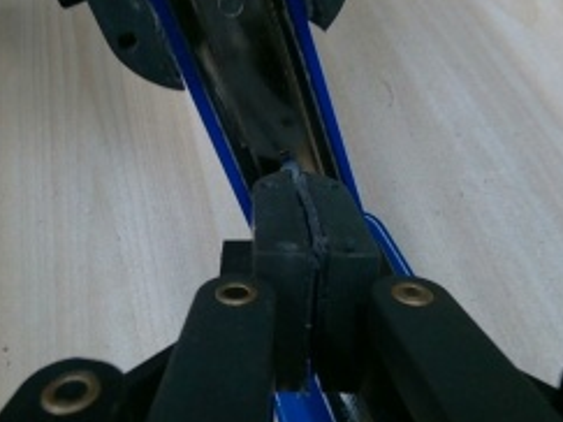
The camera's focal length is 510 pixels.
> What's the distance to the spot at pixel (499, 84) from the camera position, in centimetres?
Looks like 17.8 centimetres.
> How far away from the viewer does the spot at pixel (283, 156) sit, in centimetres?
9.3 centimetres, roughly.
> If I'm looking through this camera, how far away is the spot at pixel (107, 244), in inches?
That's 6.7 inches.
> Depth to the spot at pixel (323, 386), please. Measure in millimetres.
About 80 millimetres.
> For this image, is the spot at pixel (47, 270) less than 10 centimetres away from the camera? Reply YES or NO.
NO
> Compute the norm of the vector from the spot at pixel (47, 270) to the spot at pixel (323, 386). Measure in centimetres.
About 12.6 centimetres apart.
